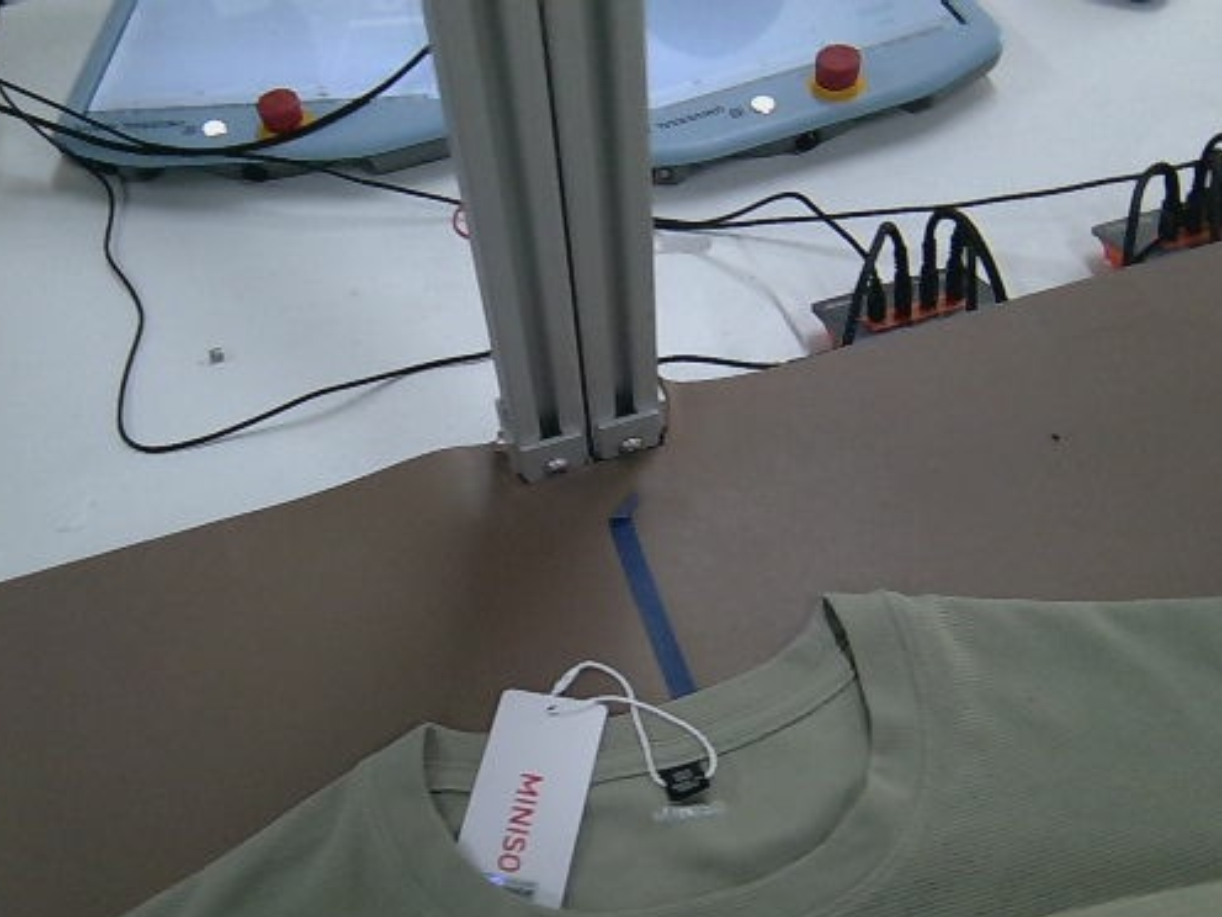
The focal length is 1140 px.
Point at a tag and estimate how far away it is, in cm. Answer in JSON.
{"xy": [535, 775], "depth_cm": 41.3}
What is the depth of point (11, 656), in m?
0.462
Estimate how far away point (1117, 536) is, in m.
0.449
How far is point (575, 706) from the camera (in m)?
0.427
